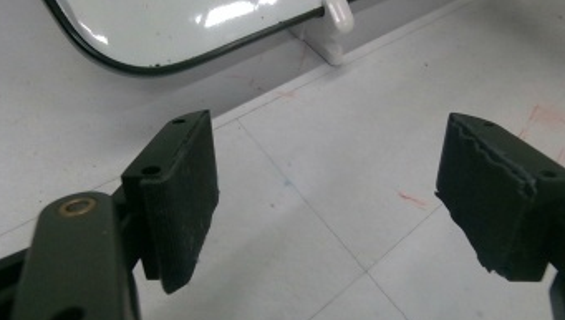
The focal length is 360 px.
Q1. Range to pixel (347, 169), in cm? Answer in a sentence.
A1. The camera is 16.2cm from pixel (347, 169).

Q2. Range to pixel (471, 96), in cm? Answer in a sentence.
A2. The camera is 19.7cm from pixel (471, 96).

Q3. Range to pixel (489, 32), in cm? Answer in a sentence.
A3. The camera is 23.4cm from pixel (489, 32).

